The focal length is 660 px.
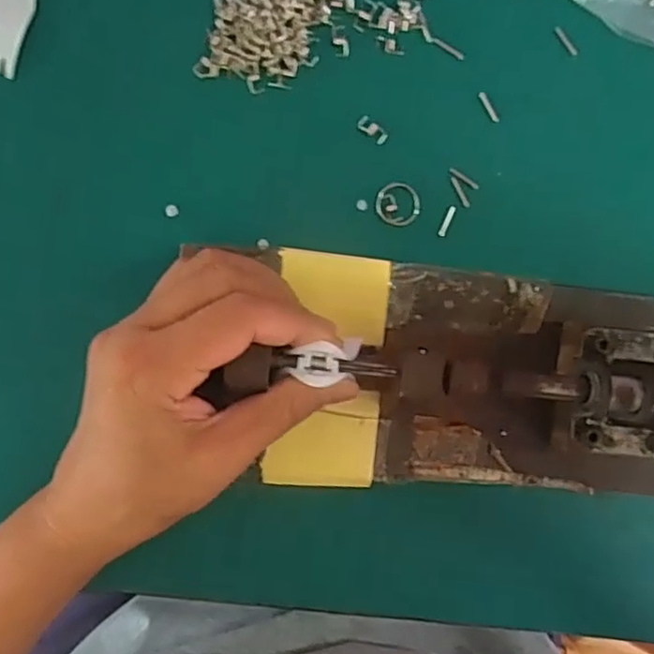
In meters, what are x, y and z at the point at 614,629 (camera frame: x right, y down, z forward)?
(0.160, 0.168, 0.358)

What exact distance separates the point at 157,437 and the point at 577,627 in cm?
27.5

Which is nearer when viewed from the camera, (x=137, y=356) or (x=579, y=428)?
(x=137, y=356)

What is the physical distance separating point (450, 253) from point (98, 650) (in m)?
0.301

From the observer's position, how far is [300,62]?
31.9cm

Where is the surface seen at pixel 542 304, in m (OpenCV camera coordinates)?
(0.103, -0.011, 0.314)

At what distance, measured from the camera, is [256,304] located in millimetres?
248

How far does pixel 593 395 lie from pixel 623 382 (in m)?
0.016

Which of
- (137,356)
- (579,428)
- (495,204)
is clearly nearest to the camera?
(137,356)

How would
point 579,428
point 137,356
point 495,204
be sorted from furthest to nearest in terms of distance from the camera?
point 495,204 > point 579,428 > point 137,356

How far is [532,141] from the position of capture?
0.330 meters

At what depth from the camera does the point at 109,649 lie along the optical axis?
14.53 inches

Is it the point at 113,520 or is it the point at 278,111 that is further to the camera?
the point at 278,111

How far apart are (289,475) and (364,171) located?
0.149 meters

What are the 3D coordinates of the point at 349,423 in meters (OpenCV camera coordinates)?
(0.010, 0.045, 0.307)

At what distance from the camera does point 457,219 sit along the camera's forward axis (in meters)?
0.324

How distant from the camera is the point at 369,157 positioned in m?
0.321

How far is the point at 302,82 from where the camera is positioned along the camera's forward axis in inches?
12.60

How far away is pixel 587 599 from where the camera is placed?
1.214 ft

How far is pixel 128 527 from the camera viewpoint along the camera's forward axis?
25.4 centimetres

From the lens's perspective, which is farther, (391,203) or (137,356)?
(391,203)

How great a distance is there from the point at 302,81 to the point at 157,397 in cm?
17.3

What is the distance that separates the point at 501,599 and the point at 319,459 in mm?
172
